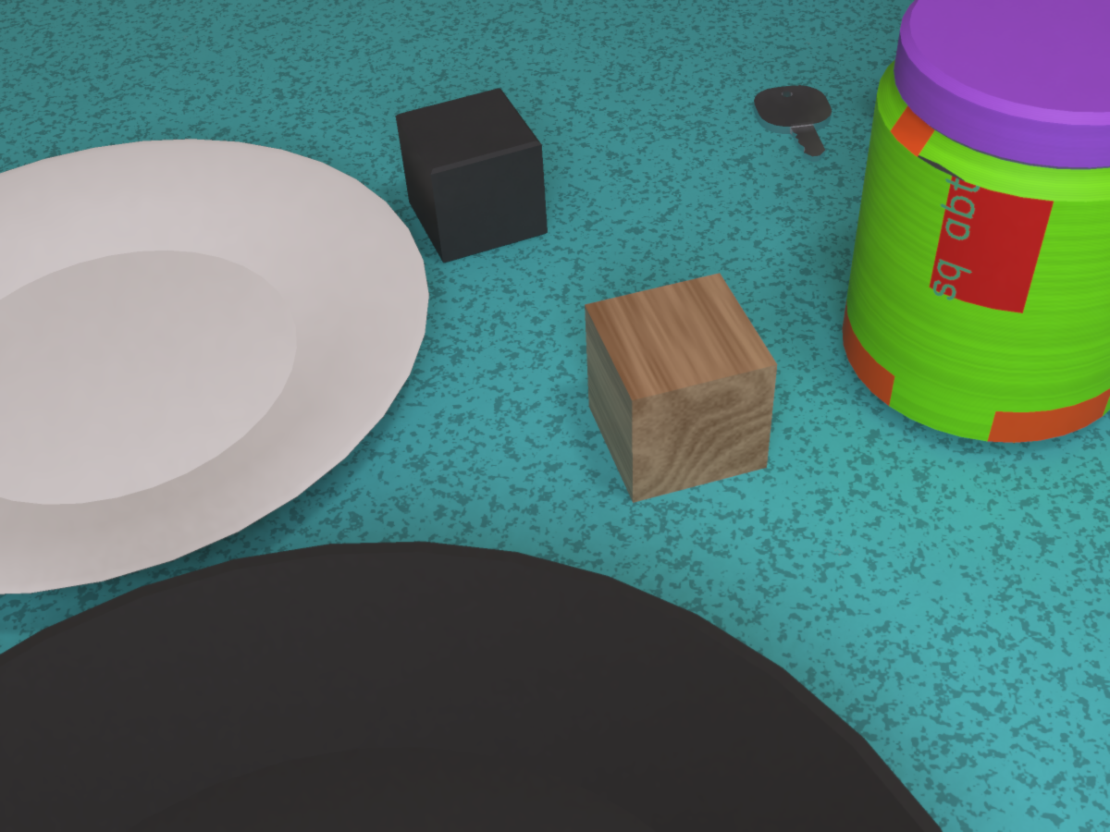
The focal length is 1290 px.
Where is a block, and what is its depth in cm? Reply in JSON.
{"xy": [473, 174], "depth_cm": 40.3}
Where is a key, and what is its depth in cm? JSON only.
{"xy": [795, 116], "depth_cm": 46.8}
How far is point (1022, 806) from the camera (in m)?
0.280
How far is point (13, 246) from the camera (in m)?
0.425
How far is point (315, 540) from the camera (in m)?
0.343
